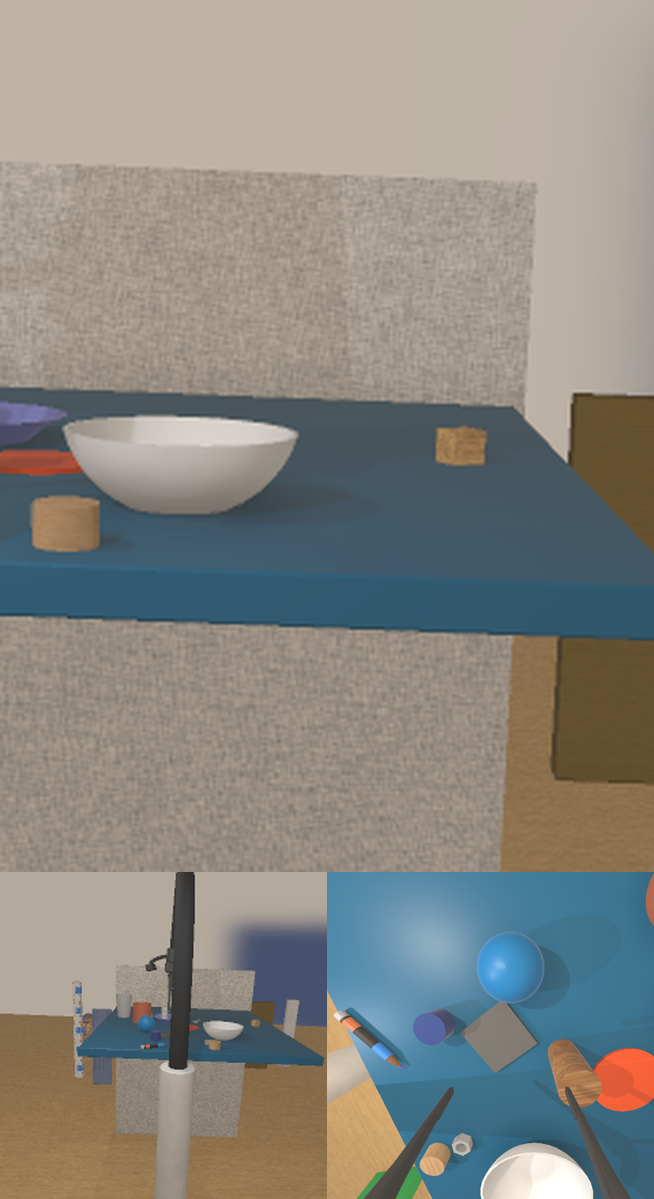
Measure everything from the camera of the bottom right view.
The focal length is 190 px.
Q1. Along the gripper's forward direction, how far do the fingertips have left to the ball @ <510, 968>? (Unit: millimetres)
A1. 40 millimetres

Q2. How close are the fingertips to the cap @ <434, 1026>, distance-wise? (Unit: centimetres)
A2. 11.9 centimetres

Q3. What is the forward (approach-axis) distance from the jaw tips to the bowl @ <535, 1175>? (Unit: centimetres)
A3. 8.9 centimetres

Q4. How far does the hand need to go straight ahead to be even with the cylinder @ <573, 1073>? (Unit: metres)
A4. 0.014 metres

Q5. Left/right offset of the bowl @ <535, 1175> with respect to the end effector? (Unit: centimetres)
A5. right 3.4 centimetres

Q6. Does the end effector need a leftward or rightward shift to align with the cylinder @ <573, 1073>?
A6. right

